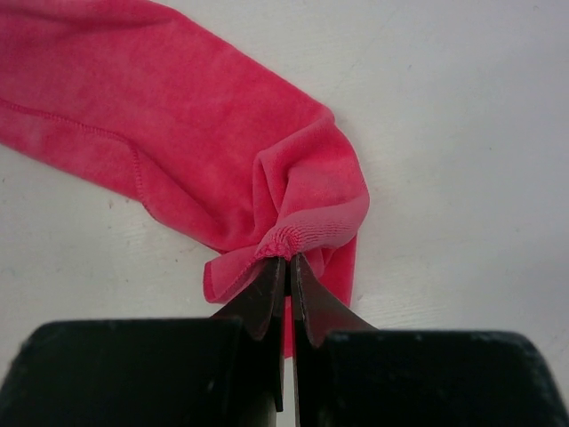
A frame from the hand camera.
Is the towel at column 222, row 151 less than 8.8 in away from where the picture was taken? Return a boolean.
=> false
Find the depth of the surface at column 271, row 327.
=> 3.0 in
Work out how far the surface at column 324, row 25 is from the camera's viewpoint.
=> 12.1 in
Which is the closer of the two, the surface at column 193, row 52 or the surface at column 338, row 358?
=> the surface at column 338, row 358
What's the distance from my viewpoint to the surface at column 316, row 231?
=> 6.3 in
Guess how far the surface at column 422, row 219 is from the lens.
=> 11.4 in
